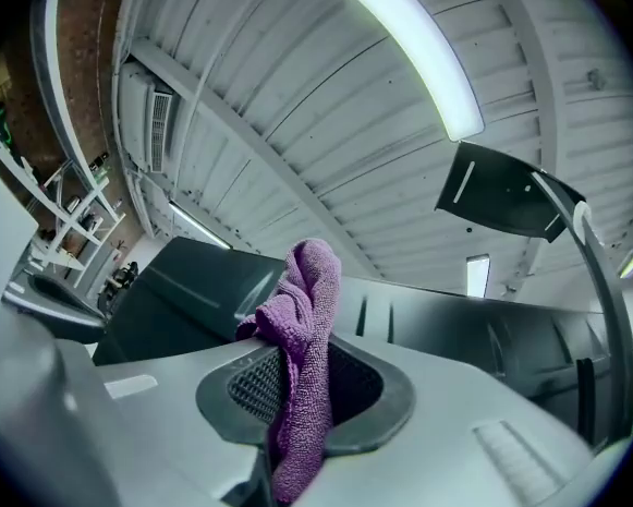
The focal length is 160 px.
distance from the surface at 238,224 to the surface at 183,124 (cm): 159.8
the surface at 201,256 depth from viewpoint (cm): 26.4
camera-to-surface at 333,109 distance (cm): 89.0
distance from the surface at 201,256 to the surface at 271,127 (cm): 132.8
